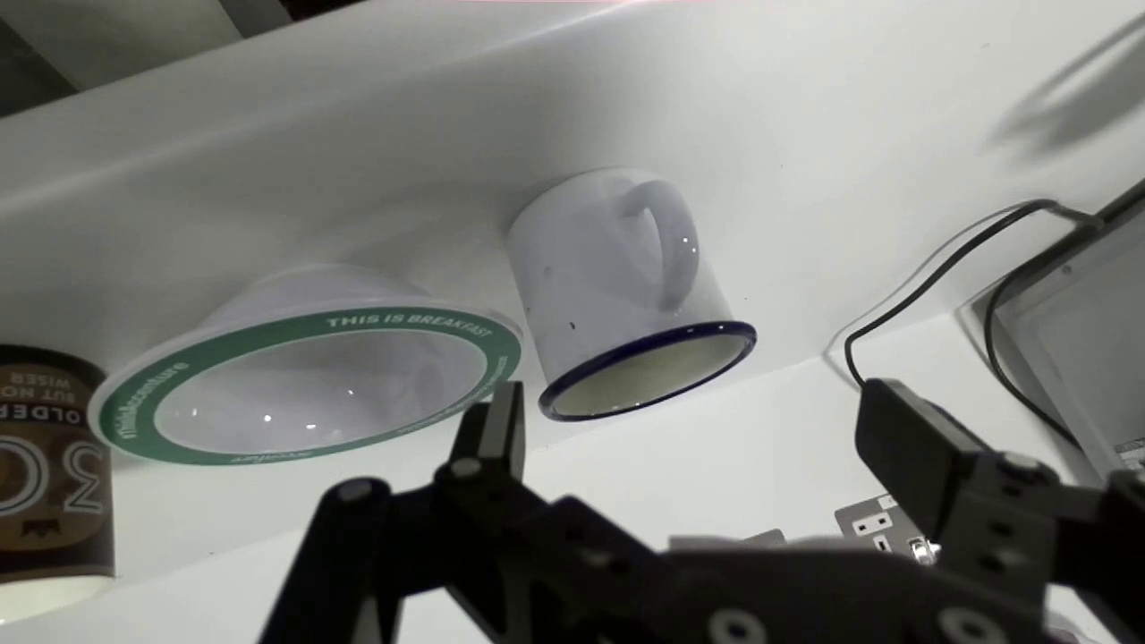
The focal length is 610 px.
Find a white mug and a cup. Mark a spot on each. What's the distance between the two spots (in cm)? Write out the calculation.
White mug: at (638, 334), depth ≈ 21.5 cm
Cup: at (57, 544), depth ≈ 22.0 cm
Gap in the image plane ≈ 22.1 cm
Depth gap = 22.0 - 21.5 = 0.5 cm
Distance = √(gap in the image plane² + depth gap²) = √(22.1² + 0.5²) = 22.1 cm
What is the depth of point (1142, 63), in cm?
30.7
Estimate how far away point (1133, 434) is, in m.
0.560
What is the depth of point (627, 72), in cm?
20.1
